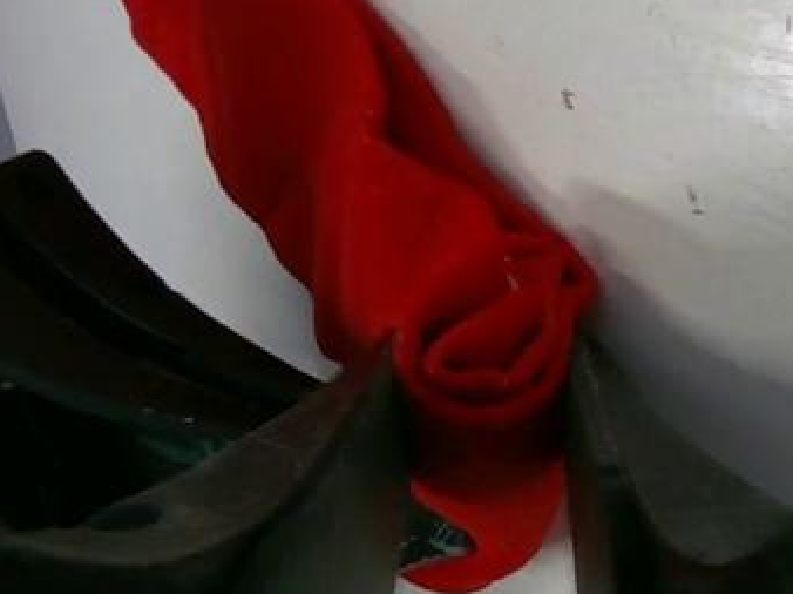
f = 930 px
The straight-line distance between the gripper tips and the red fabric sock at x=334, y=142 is 5.1 cm.
